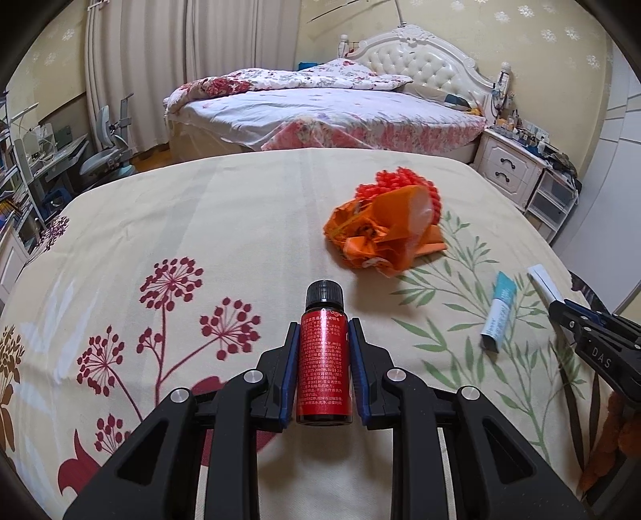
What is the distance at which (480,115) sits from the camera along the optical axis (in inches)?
55.68

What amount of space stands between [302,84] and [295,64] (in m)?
2.02

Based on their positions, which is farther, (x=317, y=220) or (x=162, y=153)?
(x=162, y=153)

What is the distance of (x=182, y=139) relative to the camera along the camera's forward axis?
53.89 inches

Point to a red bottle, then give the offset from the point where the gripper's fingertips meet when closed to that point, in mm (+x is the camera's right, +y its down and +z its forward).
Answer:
[323, 368], offset (0, 6, -36)

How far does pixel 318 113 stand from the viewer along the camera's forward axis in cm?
56.0

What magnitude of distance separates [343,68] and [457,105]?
3.930 ft

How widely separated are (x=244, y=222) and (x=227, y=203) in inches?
1.63

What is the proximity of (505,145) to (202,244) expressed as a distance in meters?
1.92

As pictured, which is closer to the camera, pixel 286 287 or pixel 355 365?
pixel 355 365

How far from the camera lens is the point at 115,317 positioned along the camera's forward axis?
13.5cm

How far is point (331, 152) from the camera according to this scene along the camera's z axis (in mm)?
343

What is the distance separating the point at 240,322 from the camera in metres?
0.15

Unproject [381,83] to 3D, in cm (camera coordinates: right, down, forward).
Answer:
(43.6, -140.4, 142.4)

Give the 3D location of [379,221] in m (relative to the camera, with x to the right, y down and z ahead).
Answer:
(0.036, -0.031, 0.156)

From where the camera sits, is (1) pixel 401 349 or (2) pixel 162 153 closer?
(1) pixel 401 349

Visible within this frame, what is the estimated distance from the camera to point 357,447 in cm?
10.1

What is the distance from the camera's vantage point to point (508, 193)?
139.2cm
